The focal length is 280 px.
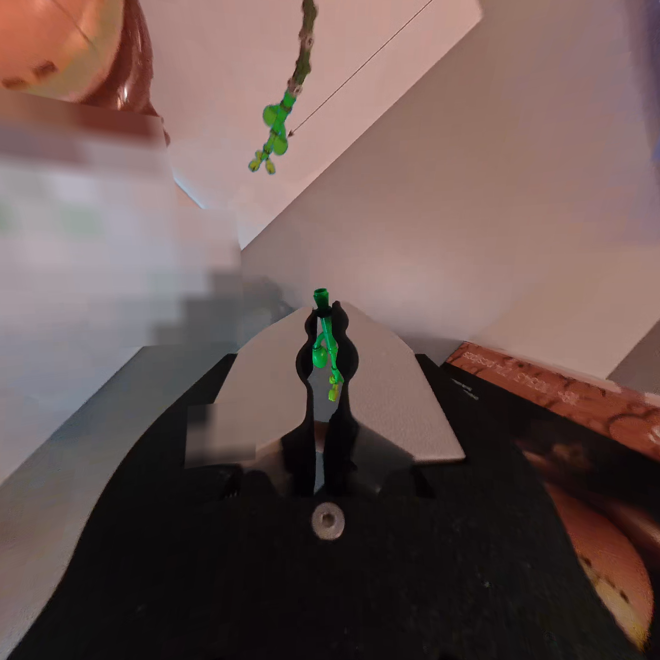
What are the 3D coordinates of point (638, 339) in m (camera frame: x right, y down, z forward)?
(0.354, 0.011, 0.318)

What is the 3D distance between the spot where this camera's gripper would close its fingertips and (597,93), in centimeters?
27.2

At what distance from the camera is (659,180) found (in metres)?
0.26

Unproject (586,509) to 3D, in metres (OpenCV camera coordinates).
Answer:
(0.107, 0.075, 0.116)

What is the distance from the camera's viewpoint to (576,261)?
249 millimetres

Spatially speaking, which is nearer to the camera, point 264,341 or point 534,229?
point 264,341

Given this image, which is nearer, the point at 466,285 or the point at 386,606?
the point at 386,606

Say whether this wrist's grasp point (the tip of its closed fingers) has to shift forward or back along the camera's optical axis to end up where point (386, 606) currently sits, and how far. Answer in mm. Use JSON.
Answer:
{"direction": "back", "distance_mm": 103}

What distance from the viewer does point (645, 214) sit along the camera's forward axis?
26.6 centimetres

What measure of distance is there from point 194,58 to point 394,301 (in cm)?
16.3

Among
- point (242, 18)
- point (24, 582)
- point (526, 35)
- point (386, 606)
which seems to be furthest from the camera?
point (526, 35)

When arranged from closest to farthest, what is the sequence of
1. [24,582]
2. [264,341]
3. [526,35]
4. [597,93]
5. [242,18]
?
1. [264,341]
2. [242,18]
3. [24,582]
4. [526,35]
5. [597,93]

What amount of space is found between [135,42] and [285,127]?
0.07 metres

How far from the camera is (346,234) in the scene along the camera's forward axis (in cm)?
17.0

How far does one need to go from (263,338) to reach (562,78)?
27.6 centimetres

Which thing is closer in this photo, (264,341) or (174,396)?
(264,341)

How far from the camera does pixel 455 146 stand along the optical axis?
0.591 feet

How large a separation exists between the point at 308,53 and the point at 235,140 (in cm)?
5.7

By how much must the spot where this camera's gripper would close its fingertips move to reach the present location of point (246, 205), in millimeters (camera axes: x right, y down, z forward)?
(-43, -56, 3)

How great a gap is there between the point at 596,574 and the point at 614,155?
0.997 ft

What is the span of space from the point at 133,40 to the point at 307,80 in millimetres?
78

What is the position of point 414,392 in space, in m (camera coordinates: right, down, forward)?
(0.025, 0.018, 0.080)

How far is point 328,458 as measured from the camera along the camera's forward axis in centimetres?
20.0

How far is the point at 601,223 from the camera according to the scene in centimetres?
24.7

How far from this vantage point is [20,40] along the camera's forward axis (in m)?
0.06

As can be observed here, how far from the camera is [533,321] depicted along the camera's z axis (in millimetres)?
248

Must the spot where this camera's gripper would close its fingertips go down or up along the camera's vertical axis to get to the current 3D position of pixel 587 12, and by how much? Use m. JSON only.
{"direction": "up", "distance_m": 0.205}
